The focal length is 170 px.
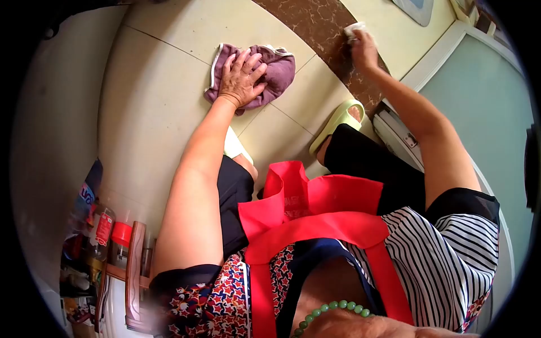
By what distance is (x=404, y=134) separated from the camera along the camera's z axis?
0.44 m

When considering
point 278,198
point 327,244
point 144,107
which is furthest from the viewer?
point 144,107

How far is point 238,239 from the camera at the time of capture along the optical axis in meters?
0.30

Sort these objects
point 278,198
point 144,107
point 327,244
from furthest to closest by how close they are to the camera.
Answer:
point 144,107
point 278,198
point 327,244

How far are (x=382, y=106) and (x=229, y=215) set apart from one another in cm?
62.6

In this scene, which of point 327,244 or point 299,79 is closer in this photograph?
point 327,244

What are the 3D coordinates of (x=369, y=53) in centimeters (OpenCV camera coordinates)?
(22.8, -27.8, 30.5)

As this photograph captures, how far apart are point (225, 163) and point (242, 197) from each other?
0.10 metres

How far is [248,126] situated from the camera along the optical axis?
536 millimetres

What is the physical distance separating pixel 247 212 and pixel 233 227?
0.04 meters

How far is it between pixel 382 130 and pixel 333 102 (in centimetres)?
21.2

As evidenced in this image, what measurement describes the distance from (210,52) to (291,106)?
0.930 ft

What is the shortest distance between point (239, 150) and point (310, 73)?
0.31m

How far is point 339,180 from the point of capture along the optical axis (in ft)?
1.05

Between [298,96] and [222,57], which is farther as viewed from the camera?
[298,96]

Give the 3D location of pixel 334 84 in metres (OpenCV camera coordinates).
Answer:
(0.178, -0.250, 0.450)

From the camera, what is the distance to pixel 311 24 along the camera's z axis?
0.31 metres

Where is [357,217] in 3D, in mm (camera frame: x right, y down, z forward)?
(122, 72, 228)

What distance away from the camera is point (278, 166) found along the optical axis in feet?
1.43

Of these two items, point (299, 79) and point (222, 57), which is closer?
point (222, 57)

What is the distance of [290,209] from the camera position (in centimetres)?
45.1

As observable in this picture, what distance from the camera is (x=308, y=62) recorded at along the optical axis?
15.55 inches

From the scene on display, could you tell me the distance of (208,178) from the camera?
0.868ft
